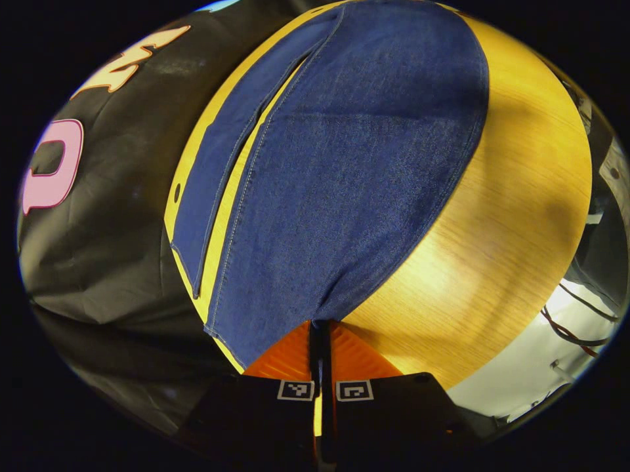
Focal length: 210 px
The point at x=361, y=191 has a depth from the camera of 13.0 cm.
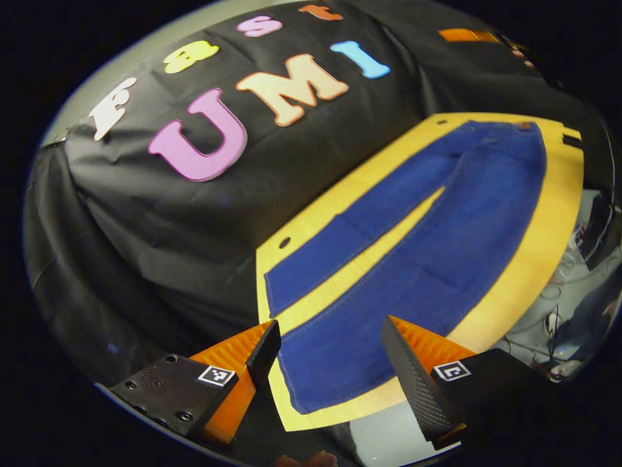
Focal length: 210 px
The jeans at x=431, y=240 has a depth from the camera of 32.0 cm.
